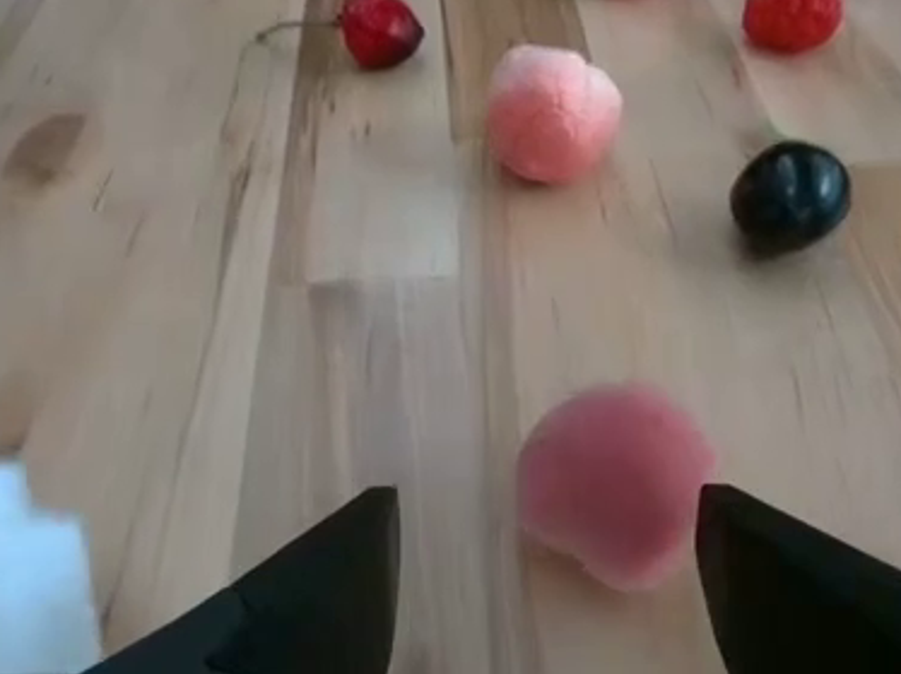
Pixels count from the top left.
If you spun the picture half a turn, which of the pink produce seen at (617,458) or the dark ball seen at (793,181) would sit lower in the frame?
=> The dark ball
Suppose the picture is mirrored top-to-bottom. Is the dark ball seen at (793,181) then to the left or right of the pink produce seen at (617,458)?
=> Right
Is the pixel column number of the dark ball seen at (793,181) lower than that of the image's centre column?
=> No
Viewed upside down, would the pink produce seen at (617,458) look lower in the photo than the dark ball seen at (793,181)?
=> No
